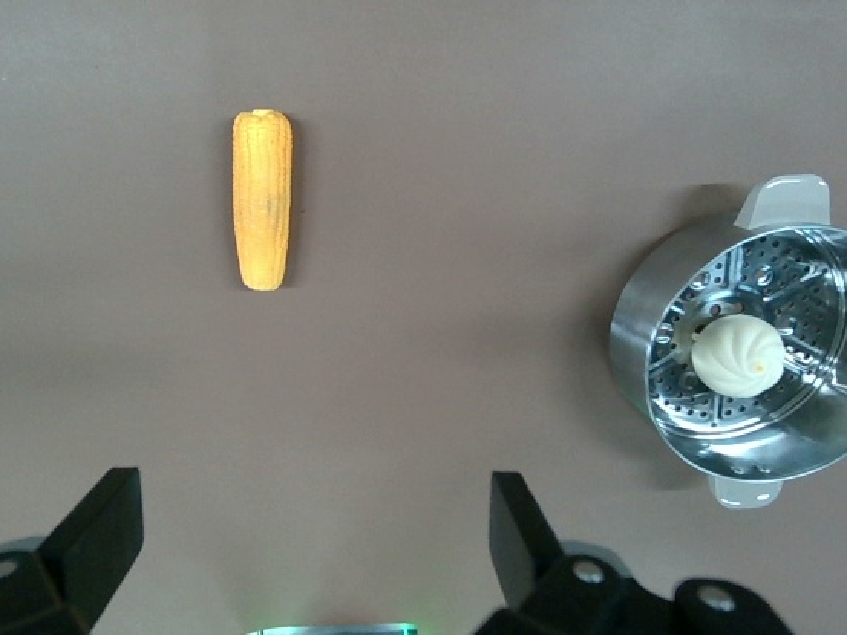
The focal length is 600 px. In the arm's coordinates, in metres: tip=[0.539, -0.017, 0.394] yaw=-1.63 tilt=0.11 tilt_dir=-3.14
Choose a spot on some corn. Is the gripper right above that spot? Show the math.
Corn: pixel (265, 199)
Spot straight below the gripper: (341, 238)
Offset right in the image ≈ -0.063 m
Offset up in the image ≈ 0.041 m
Image right, in the arm's axes = (cos(yaw), sin(yaw)) = (cos(-1.63), sin(-1.63)) = (-0.059, -0.998)
Image up, in the arm's axes = (-sin(yaw), cos(yaw)) = (0.998, -0.059)
Move = offset right × image right + offset up × image up = -0.063 × (-0.059, -0.998) + 0.041 × (0.998, -0.059) = (0.045, 0.060) m
New position = tip + move = (0.539, -0.017) + (0.045, 0.060) = (0.584, 0.043) m
Distance to move = √(0.045² + 0.060²) = 0.075 m
Lined up (within 0.02 m)? 0.075 ≥ 0.02, so no
